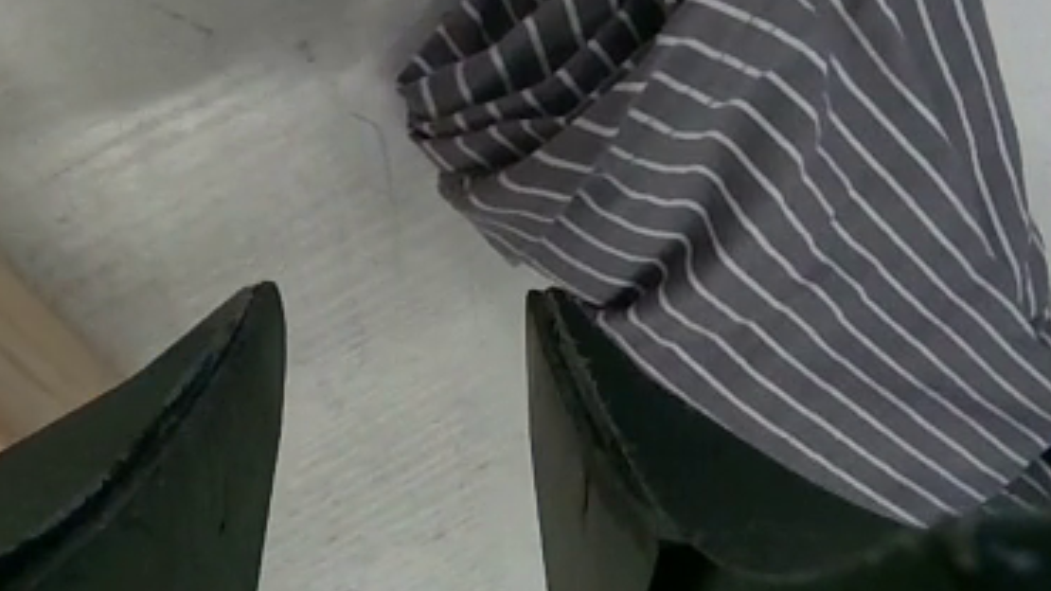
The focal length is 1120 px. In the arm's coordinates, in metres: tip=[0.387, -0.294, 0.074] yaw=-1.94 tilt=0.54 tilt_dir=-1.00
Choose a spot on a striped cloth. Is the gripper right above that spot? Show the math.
Striped cloth: at (708, 100)
Where the gripper would land: (318, 146)
Offset right in the picture: about 0.060 m
Offset up in the picture: about 0.011 m
Picture right, in the arm's axes = (cos(yaw), sin(yaw)) = (cos(-1.94), sin(-1.94)) = (-0.361, -0.933)
Picture up, in the arm's axes = (-sin(yaw), cos(yaw)) = (0.933, -0.361)
Move = offset right * picture right + offset up * picture up = 0.060 * (-0.361, -0.933) + 0.011 * (0.933, -0.361) = (-0.011, -0.060) m
New position = tip + move = (0.387, -0.294) + (-0.011, -0.060) = (0.376, -0.354) m
Length of the move = sqrt((-0.011)^2 + (-0.060)^2) = 0.061 m
Lined up (within 0.02 m)? 0.061 >= 0.02, so no
